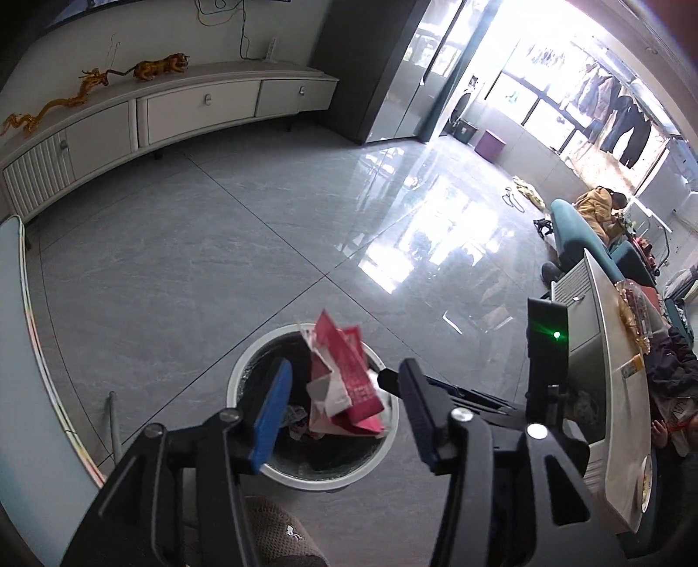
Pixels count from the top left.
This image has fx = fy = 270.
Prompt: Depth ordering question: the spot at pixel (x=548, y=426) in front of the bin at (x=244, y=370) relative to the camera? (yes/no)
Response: yes

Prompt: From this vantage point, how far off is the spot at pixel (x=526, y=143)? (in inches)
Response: 98.9 in

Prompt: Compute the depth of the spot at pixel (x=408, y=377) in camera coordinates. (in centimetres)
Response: 10.3 cm

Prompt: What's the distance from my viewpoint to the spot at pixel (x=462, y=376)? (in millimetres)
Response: 789 mm

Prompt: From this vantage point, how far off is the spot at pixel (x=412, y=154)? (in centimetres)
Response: 179.1 cm

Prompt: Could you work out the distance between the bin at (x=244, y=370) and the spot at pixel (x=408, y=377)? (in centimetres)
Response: 30.7 cm

